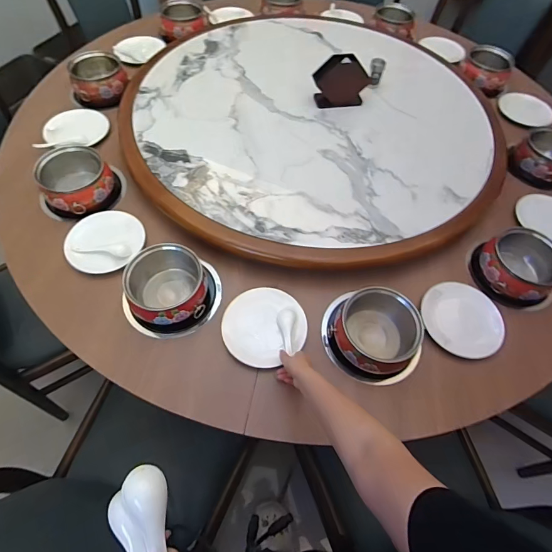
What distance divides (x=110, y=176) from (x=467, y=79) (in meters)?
1.258

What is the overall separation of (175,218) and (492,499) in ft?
3.481

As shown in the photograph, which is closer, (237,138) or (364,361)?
(364,361)

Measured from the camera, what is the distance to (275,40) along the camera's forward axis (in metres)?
1.242

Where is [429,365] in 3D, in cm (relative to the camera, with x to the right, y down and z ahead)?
(32.7, 19.0, 74.5)

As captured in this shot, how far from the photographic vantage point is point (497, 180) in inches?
38.19

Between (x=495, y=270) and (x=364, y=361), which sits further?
(x=495, y=270)

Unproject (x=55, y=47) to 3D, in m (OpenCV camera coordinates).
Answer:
(-1.388, -1.436, 2.208)

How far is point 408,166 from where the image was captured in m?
0.983

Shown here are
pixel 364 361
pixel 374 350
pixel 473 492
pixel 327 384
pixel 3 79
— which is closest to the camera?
pixel 327 384

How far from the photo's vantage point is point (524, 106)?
124.7 cm

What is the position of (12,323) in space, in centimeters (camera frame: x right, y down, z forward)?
(-77.9, 14.2, 103.6)

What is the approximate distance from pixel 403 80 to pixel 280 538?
5.485 feet

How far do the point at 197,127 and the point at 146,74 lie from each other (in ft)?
0.944

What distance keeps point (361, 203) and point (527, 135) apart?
606 millimetres

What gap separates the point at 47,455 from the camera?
117.2 centimetres

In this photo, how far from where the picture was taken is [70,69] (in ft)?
3.675

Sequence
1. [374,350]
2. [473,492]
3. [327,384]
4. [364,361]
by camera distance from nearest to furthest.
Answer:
[327,384] → [364,361] → [374,350] → [473,492]

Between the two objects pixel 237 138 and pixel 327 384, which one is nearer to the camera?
pixel 327 384

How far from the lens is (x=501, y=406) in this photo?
27.91 inches

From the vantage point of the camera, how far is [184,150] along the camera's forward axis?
0.961 m

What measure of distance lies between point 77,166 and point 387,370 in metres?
0.941

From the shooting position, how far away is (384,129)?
1046 mm
